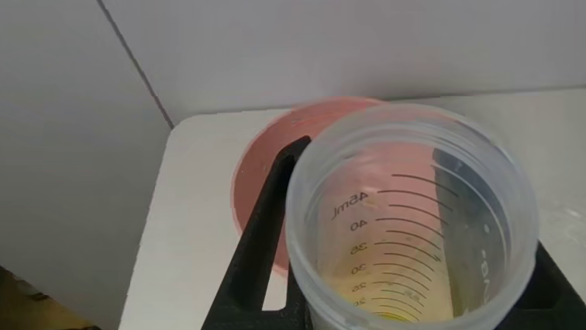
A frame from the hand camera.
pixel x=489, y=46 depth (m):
0.41
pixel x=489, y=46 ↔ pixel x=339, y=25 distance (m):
0.13
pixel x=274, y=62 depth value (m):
0.44
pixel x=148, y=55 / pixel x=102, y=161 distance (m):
0.19
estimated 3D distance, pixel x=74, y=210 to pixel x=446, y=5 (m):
0.53
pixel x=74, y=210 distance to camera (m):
0.68
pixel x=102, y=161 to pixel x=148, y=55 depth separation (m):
0.14
